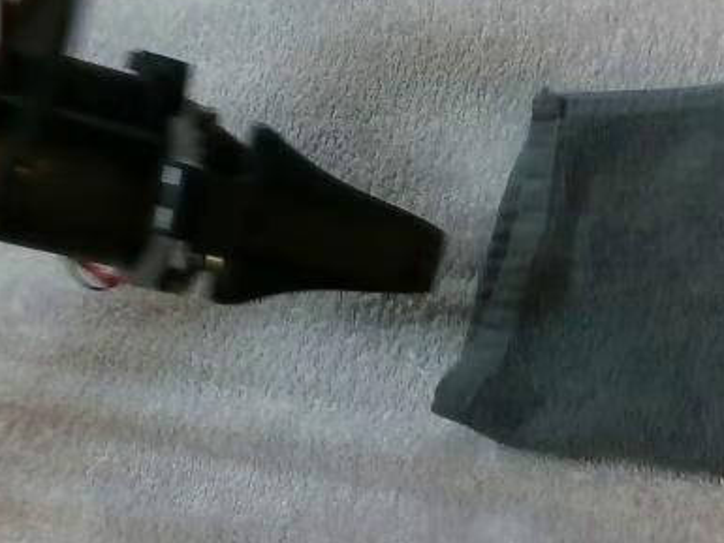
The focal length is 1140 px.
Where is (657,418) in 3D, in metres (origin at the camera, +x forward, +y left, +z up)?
(0.417, -0.109, -0.054)

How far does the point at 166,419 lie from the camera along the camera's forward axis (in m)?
0.543

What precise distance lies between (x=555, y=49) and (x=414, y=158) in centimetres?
7.8

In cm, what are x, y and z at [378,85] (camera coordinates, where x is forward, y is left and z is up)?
(53.7, -0.8, 8.6)

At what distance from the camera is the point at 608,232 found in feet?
1.483

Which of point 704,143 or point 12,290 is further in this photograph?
point 12,290

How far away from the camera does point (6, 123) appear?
346mm

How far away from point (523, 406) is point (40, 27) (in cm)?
22.6

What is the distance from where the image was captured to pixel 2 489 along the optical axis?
58.5cm

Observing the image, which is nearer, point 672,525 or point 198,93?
point 672,525

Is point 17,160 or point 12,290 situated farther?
point 12,290

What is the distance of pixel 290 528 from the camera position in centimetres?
48.8

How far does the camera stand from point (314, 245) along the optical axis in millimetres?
374

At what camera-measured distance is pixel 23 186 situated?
34.5 cm

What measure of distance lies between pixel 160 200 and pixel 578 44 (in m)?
0.210

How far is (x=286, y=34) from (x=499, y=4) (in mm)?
121

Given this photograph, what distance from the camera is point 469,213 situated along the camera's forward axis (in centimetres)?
48.7
